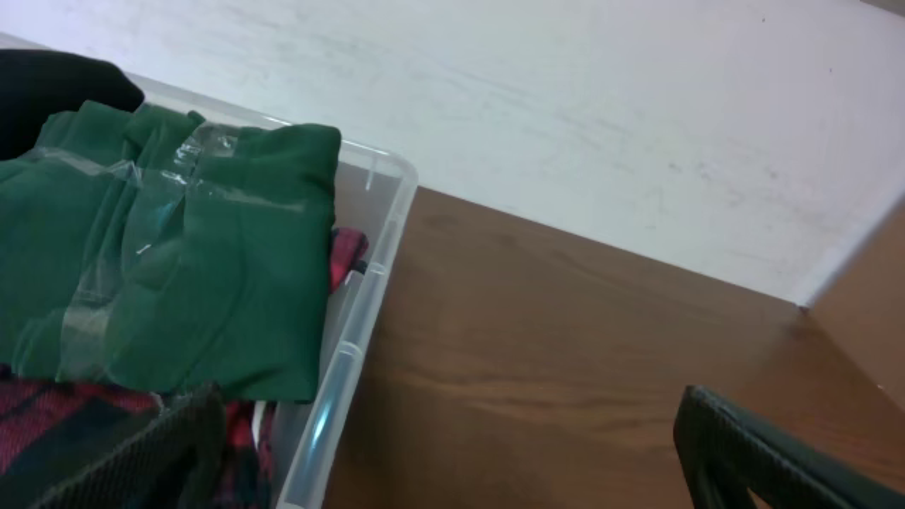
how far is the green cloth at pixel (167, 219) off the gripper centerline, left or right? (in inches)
4.2 inches to the left

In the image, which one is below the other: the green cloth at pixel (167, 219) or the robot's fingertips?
The robot's fingertips

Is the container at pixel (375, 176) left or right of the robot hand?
Left

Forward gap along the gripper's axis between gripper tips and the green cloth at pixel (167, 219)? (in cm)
8.8 centimeters

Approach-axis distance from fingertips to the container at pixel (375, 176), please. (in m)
0.228 meters

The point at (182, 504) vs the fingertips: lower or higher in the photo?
Lower

